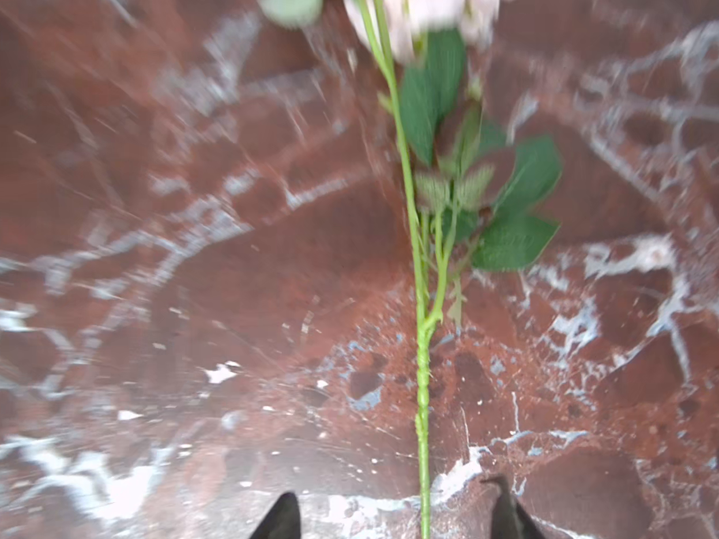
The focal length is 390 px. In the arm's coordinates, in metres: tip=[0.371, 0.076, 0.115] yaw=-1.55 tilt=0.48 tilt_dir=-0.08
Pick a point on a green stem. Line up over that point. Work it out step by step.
Green stem: pixel (421, 419)
Where the gripper would land: (385, 393)
Offset right in the picture ≈ 0.019 m
Offset up in the picture ≈ -0.012 m
Picture right, in the arm's axes = (cos(yaw), sin(yaw)) = (cos(-1.55), sin(-1.55)) = (0.021, -1.000)
Picture up, in the arm's axes = (-sin(yaw), cos(yaw)) = (1.000, 0.021)
Move = offset right × picture right + offset up × picture up = 0.019 × (0.021, -1.000) + (-0.012) × (1.000, 0.021) = (-0.012, -0.019) m
Goal = tip + move = (0.371, 0.076) + (-0.012, -0.019) = (0.359, 0.057) m
Distance to move = √((-0.012)² + (-0.019)²) = 0.022 m
Lined up already (within 0.02 m)? 0.022 ≥ 0.02, so no
